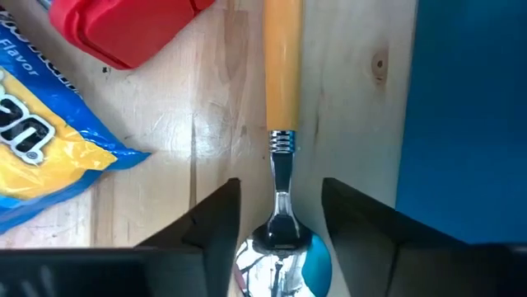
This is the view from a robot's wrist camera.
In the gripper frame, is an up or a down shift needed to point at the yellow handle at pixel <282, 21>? up
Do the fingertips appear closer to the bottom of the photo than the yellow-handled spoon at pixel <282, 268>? no
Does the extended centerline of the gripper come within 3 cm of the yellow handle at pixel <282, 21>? no
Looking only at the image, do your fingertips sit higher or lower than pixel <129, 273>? higher
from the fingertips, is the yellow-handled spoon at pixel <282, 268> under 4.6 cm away yes
